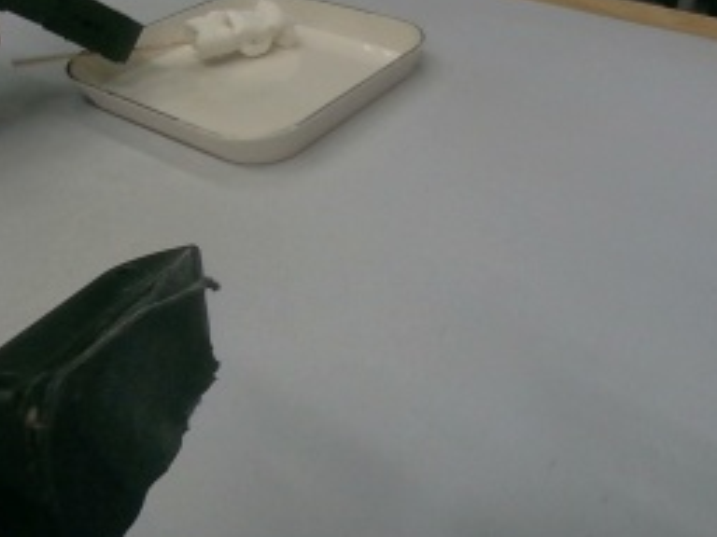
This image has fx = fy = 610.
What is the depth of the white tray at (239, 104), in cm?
31.8
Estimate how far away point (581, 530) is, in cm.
15.6
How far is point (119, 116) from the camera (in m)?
0.302
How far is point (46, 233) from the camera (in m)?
0.241
